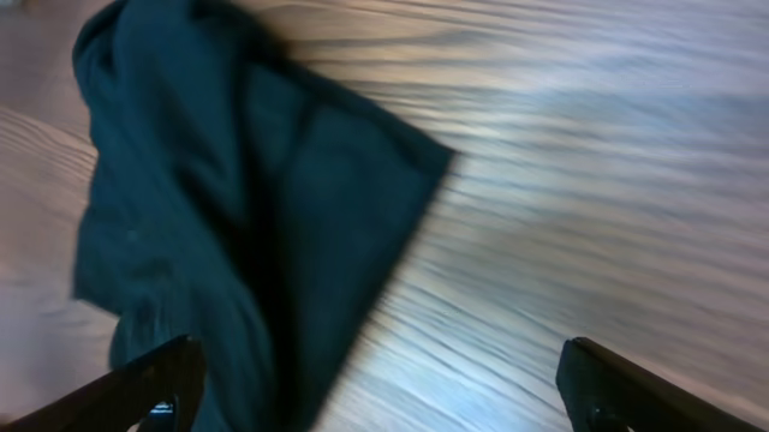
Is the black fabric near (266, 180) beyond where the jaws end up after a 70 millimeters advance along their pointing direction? yep
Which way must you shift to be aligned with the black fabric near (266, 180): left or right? left
